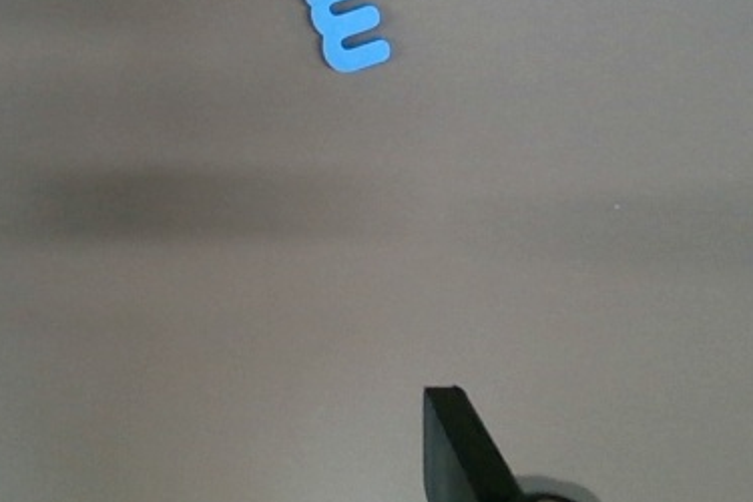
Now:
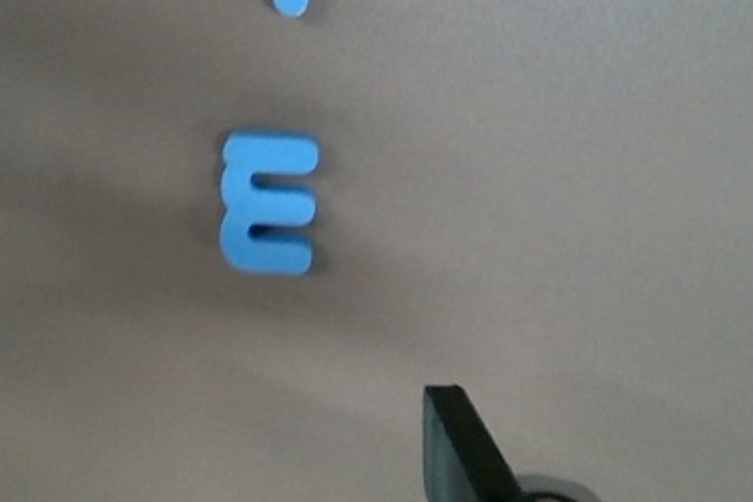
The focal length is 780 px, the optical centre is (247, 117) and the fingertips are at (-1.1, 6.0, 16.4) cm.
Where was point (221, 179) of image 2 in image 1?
[312, 18]
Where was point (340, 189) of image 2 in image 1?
out of view
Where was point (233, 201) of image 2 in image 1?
[325, 29]
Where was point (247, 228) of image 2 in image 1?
[340, 42]
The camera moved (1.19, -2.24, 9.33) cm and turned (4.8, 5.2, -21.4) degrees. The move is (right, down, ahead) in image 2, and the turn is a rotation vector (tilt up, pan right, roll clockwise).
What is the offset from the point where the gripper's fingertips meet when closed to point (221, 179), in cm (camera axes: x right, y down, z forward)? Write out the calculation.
Same point in image 1: (312, 18)
Lens distortion: small
Corrected for the turn = (312, 18) rotated by (-4.8, -5.2, 21.4) degrees = (262, 100)
Disparity in y = 100 - 179 = -79 px
Pixels from centre = 100 - 117 = -17 px
Depth = (focal length * move down - pixels from centre * move ahead) / disparity = (780 * (-2.24) - (-17) * 9.33) / (-79) = (-1747.2 - (-158.61)) / (-79) = -1588.59 / (-79) = 20.1 cm
Right of the camera = (x - centre x) * depth / focal length = (221 - 247) * 20.1 / 780 = -0.7 cm
Down from the camera = (y - centre y) * depth / focal length = (179 - 117) * 20.1 / 780 = 1.6 cm
Offset = (right, down, depth) - fingertips = (-0.7, 1.6, 20.1) - (-1.1, 6.0, 16.4) = (0.4, -4.4, 3.7) cm
Would the fingertips close on that exact spot? no
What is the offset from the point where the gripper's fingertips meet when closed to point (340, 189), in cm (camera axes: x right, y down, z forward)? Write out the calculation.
Same point in image 1: out of view, so can't triangulate
Depth ≈ 20.1 cm
Right of the camera = (x - centre x) * depth / focal length = (340 - 247) * 20.1 / 780 = 2.4 cm
Down from the camera = (y - centre y) * depth / focal length = (189 - 117) * 20.1 / 780 = 1.9 cm
Offset = (right, down, depth) - fingertips = (2.4, 1.9, 20.1) - (-1.1, 6.0, 16.4) = (3.5, -4.1, 3.7) cm
Would the fingertips close on that exact spot? no
